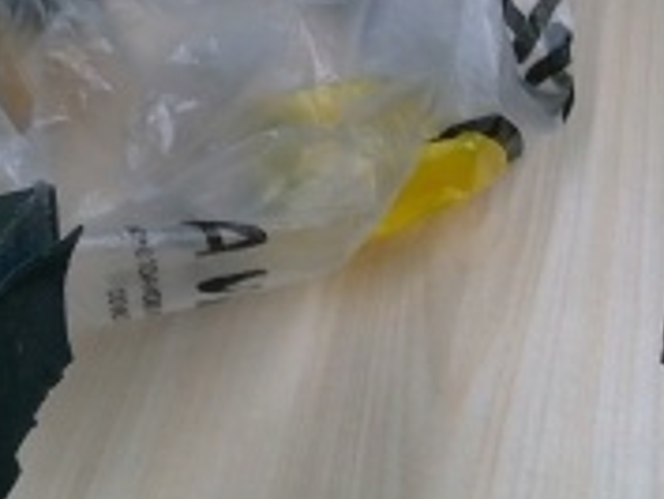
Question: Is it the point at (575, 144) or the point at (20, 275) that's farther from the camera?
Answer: point at (575, 144)

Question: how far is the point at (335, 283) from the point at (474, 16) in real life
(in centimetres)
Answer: 7.8

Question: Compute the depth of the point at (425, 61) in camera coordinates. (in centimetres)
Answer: 19.9

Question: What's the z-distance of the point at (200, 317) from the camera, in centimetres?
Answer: 21.4

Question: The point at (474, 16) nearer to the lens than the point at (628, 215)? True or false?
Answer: true

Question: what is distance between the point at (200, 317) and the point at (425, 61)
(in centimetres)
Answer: 8.7

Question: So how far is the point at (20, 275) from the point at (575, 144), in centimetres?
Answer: 19.9

